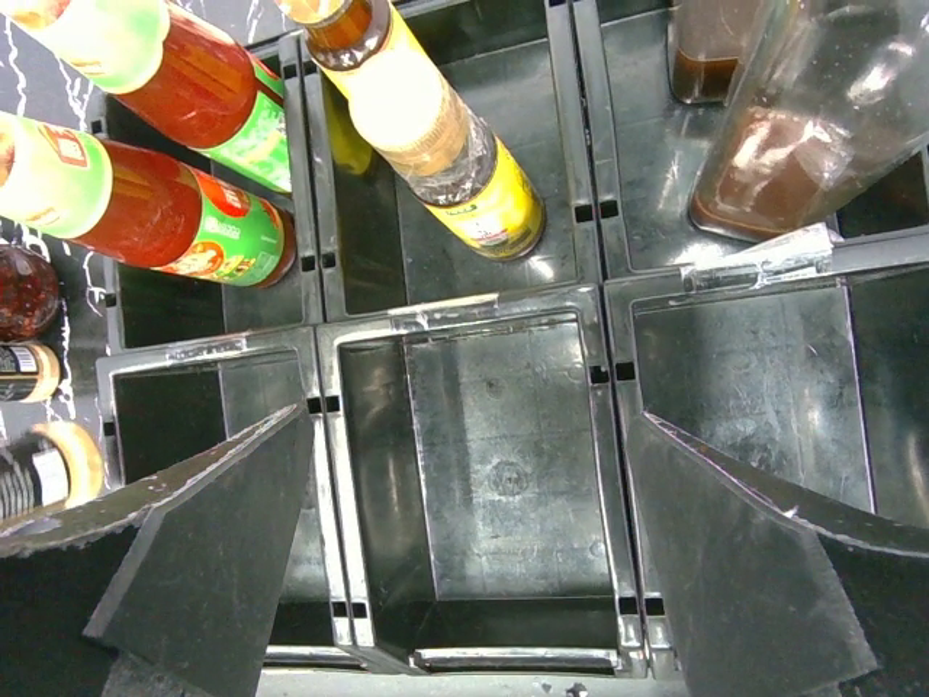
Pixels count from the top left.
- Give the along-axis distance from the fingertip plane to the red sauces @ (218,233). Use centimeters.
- Still 13.9cm.
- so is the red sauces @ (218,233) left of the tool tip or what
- yes
